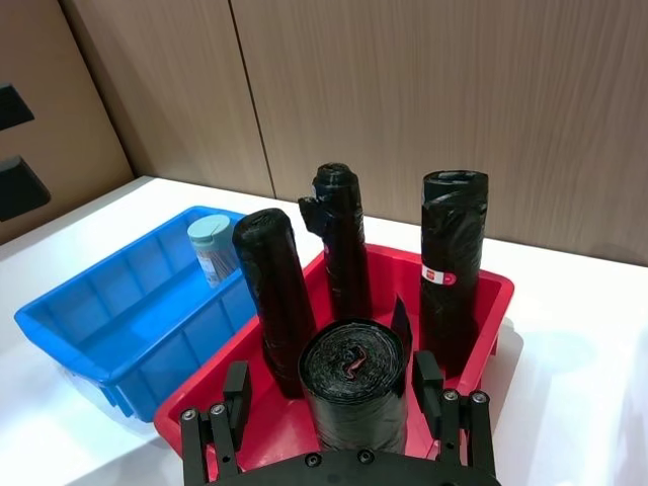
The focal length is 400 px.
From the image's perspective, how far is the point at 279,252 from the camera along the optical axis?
268mm

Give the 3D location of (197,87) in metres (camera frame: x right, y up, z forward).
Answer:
(-0.199, 0.251, 0.637)

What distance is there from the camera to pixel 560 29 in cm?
35.0

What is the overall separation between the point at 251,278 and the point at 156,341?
0.370 ft

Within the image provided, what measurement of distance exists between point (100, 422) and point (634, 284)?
52.4 cm

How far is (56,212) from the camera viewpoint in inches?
29.74

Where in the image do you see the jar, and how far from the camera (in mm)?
(213, 247), 439 mm

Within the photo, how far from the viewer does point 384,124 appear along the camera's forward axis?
1.623 feet

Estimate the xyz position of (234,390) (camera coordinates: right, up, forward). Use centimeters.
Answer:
(-3.2, -5.4, 14.6)

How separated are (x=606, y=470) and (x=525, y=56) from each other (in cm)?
34.7

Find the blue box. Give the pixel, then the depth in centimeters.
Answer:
(110, 322), 45.3 centimeters

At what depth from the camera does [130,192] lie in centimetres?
80.2

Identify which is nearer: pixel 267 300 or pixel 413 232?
pixel 267 300

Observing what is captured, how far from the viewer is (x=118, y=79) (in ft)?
2.40

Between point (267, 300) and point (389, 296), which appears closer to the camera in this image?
point (267, 300)

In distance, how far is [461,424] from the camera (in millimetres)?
135

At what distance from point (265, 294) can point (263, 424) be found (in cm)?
12.0

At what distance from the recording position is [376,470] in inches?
4.23

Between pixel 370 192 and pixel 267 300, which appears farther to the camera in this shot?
pixel 370 192
